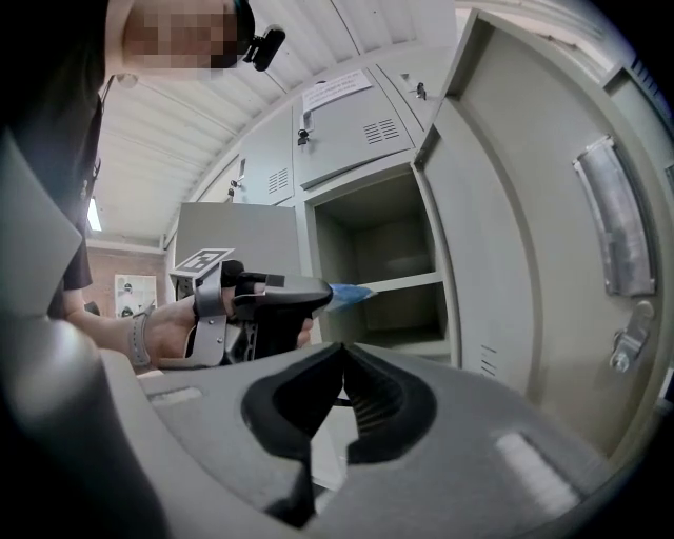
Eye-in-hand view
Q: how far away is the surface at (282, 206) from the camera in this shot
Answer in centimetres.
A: 35.8 cm
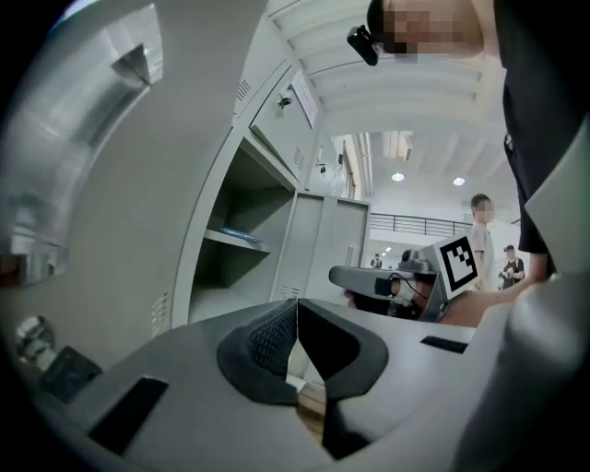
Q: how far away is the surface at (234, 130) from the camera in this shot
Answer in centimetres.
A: 23.6 cm
